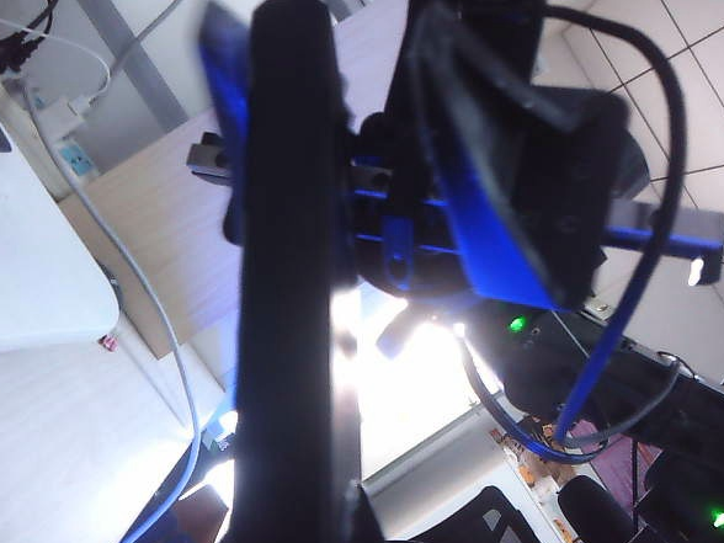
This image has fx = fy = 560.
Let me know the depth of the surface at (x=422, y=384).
about 115.9 inches
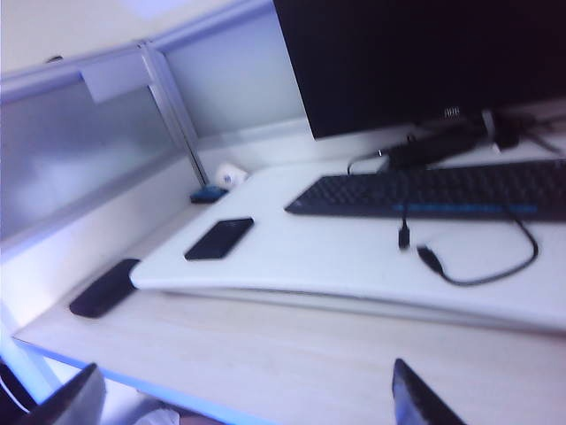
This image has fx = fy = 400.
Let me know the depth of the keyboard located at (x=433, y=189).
about 23.4 inches
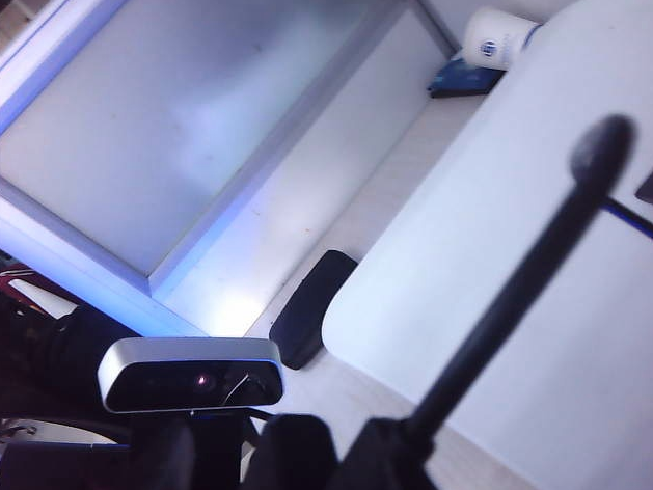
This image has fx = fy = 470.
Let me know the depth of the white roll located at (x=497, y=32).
about 22.8 inches
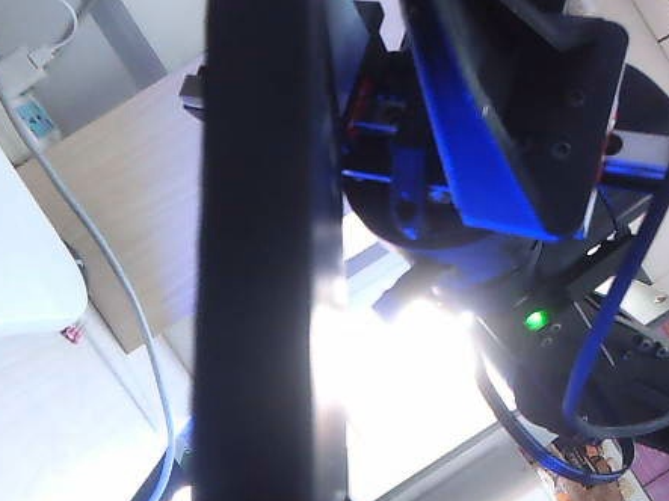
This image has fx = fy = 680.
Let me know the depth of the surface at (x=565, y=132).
about 6.3 inches
